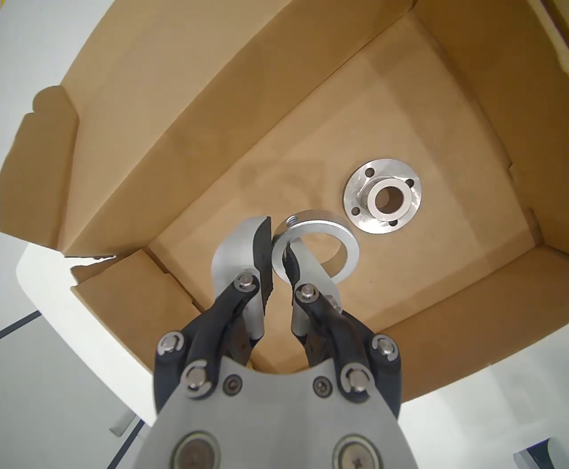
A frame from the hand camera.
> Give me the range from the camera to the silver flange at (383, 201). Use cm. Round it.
16 centimeters.
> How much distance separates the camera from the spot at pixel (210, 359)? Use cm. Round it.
6 centimeters.
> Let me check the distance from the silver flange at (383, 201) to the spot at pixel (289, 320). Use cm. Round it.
14 centimeters.
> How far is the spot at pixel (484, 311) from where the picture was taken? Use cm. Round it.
15 centimeters.
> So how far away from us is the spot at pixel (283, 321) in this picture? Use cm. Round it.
21 centimeters.
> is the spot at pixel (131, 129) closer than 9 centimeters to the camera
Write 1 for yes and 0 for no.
0
